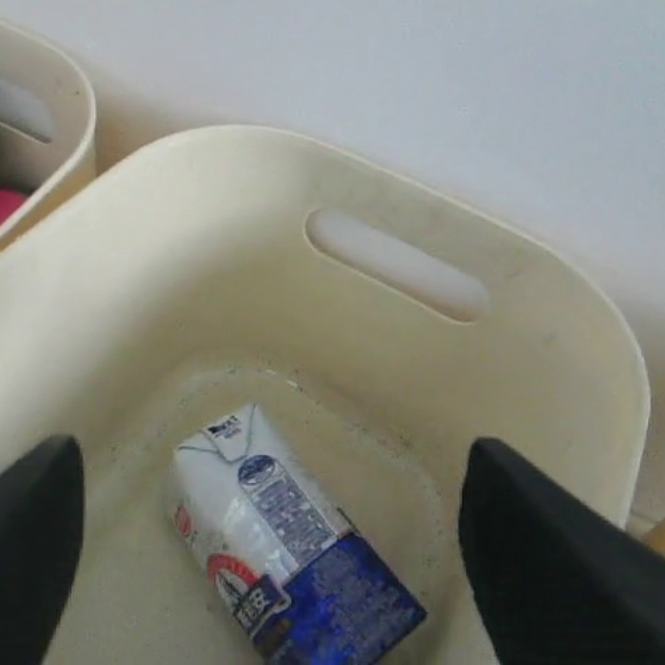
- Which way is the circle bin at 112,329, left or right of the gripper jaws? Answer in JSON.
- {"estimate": "left"}
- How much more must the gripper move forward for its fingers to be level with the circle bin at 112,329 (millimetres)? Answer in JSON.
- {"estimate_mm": 142}
